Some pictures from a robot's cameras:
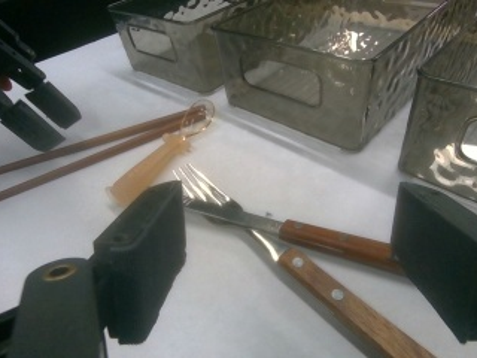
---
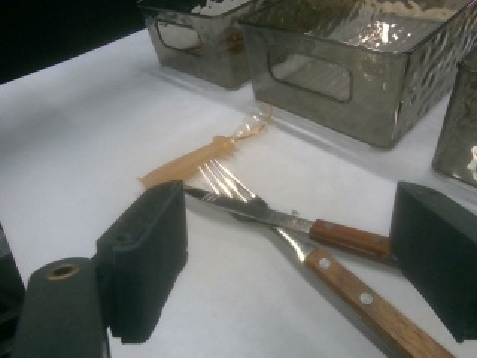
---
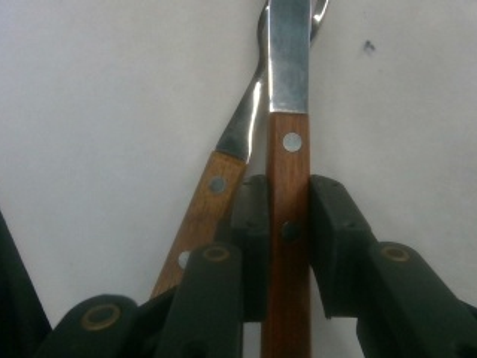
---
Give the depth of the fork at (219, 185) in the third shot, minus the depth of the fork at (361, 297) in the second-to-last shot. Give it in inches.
-2 inches
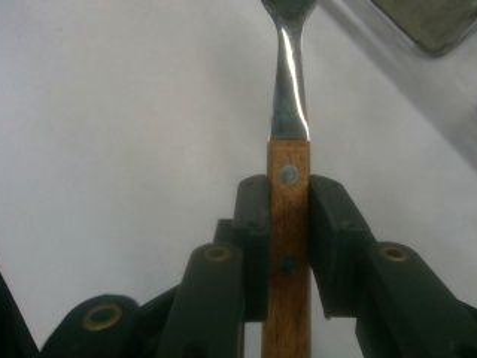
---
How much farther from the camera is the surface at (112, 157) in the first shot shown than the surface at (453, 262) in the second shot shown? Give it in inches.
9 inches
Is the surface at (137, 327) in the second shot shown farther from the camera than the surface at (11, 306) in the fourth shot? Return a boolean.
false
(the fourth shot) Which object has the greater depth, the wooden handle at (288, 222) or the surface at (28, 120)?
the surface at (28, 120)
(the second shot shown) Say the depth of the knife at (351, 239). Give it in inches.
7 inches
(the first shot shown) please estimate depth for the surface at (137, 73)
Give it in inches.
17 inches
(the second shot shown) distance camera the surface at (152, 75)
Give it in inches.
16 inches
